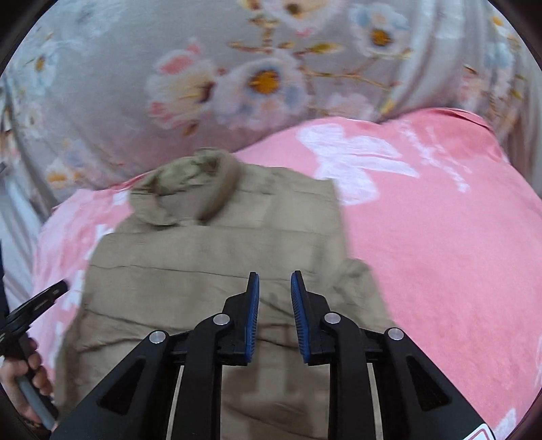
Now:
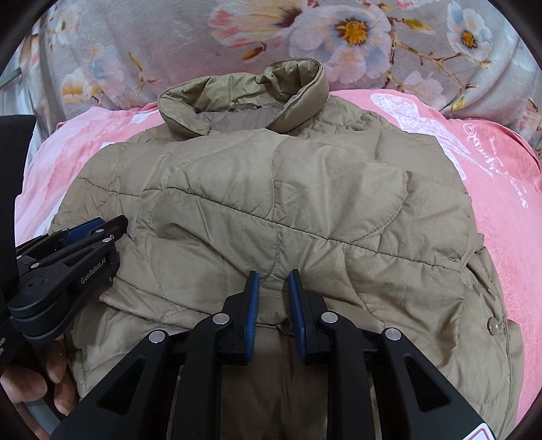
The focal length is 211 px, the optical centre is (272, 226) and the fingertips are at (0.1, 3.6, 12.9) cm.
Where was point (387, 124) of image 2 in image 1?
[291, 178]
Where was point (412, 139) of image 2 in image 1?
[302, 192]
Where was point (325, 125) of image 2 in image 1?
[241, 194]
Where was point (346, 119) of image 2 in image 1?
[256, 185]
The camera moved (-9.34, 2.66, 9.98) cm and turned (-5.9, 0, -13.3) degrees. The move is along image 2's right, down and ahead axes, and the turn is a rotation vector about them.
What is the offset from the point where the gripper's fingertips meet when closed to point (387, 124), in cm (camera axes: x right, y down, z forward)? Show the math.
In image 1: (291, 178)
Lens distortion: too large to triangulate
Estimated depth ≈ 20.1 cm
Right of the camera ≈ 13.7 cm
Down from the camera ≈ -12.1 cm
From the fingertips = (right, down, depth) - fingertips = (13.7, -12.1, 20.1) - (0.1, 3.6, 12.9) = (13.6, -15.7, 7.2) cm
Would closing now pinch that exact spot? no
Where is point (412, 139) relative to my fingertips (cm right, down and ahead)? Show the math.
In image 1: (302, 192)
Lens distortion: too large to triangulate
Estimated depth ≈ 16.8 cm
Right of the camera ≈ 14.5 cm
Down from the camera ≈ -9.0 cm
From the fingertips = (right, down, depth) - fingertips = (14.5, -9.0, 16.8) - (0.1, 3.6, 12.9) = (14.4, -12.6, 3.9) cm
Would closing now pinch that exact spot? no
